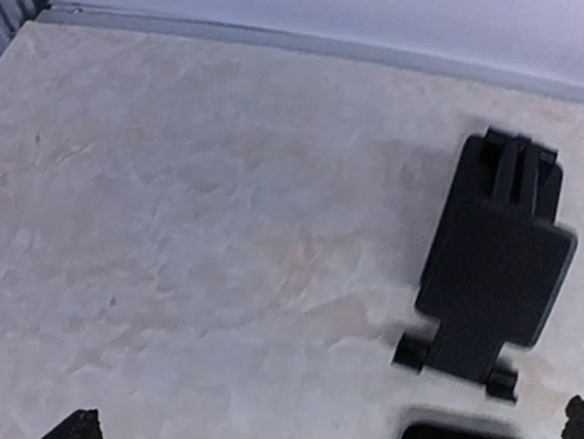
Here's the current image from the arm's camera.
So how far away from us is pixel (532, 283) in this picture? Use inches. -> Somewhere near 10.0 inches.
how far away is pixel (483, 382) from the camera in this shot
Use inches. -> I'd estimate 10.6 inches.
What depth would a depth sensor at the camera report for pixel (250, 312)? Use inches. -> Looks like 12.0 inches.
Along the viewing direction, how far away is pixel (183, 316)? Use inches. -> About 12.0 inches.
